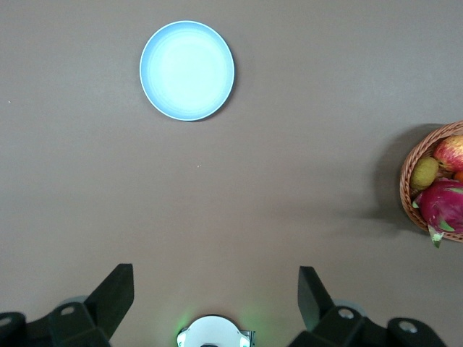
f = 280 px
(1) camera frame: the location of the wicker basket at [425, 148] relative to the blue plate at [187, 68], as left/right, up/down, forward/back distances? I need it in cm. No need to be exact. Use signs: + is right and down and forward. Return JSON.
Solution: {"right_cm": 48, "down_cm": 17, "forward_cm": -4}
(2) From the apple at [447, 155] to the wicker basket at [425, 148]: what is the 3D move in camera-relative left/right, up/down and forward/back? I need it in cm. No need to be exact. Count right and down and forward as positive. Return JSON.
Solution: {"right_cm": -4, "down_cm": -1, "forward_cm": 1}
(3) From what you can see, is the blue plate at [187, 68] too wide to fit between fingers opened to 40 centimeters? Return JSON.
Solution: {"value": false}
